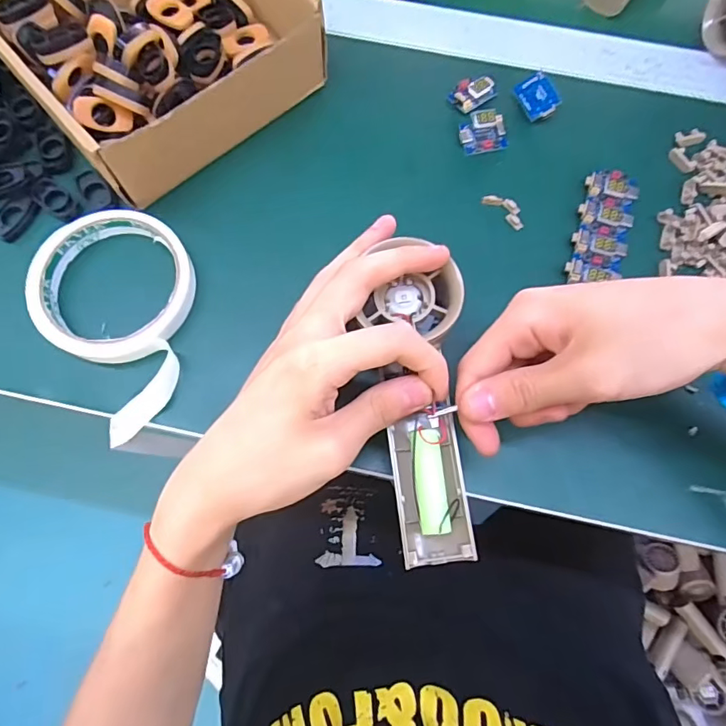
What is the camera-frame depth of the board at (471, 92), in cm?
34.1
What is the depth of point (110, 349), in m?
0.285
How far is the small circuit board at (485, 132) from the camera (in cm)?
33.4
